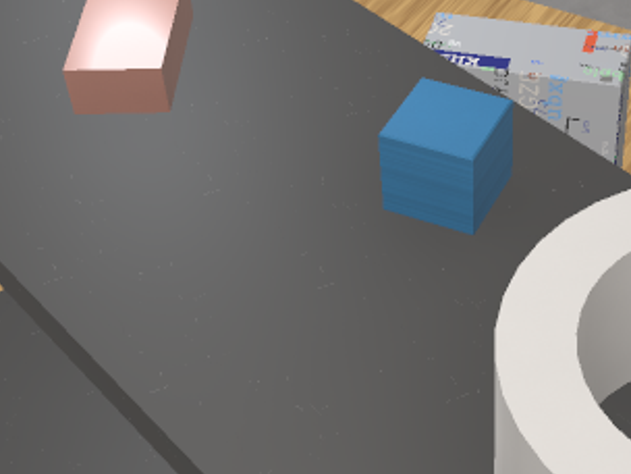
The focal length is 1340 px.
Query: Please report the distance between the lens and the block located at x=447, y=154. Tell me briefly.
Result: 362 millimetres from the camera.
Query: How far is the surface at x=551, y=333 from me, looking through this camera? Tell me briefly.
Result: About 283 millimetres from the camera.
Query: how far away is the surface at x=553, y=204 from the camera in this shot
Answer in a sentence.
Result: The depth is 384 millimetres.
